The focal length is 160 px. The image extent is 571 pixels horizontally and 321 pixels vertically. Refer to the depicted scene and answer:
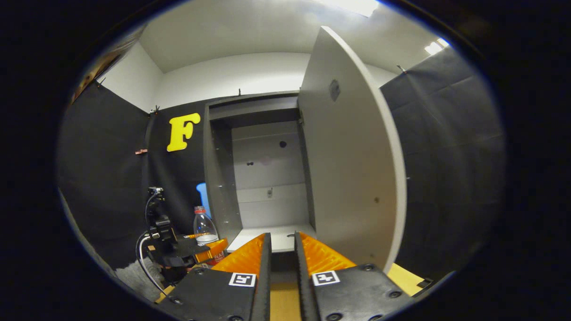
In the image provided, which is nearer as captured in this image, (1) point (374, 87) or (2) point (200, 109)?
(1) point (374, 87)

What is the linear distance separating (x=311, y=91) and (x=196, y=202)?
86.2cm

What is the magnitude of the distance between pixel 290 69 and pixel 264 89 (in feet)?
1.416

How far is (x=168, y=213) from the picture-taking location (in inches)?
27.57

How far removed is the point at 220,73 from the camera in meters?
1.082

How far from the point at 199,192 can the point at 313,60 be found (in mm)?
889

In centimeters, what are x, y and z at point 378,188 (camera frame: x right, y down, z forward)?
(10.8, 3.5, 14.9)

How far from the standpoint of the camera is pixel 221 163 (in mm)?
558

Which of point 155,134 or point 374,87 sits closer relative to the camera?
point 374,87

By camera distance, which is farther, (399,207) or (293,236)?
(293,236)

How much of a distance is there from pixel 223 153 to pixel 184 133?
0.519 meters

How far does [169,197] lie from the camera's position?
72.6 centimetres

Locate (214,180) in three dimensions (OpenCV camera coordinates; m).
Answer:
(-0.243, 0.077, 0.470)

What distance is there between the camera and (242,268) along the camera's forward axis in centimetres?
7.0

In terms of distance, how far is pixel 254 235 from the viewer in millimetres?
573

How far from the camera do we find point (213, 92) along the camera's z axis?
1012mm

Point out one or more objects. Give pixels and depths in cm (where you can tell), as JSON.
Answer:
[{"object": "bottle", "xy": [205, 225]}, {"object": "door", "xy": [350, 157], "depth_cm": 21.3}, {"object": "open cabinet", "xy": [269, 171], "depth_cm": 71.6}]

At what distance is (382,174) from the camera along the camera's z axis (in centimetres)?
14.1
